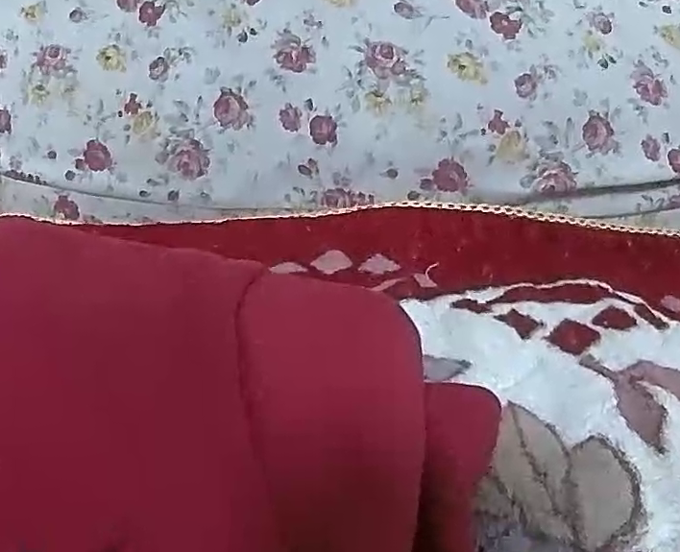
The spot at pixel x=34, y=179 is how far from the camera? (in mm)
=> 431 millimetres.
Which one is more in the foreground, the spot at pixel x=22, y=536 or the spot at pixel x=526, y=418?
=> The spot at pixel x=22, y=536.
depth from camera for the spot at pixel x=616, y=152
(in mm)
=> 392 millimetres.
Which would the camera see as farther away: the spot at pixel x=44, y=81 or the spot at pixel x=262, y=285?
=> The spot at pixel x=44, y=81.
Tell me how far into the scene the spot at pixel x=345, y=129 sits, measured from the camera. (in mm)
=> 407 millimetres.
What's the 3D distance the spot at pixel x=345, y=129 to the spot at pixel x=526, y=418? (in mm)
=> 247 millimetres.
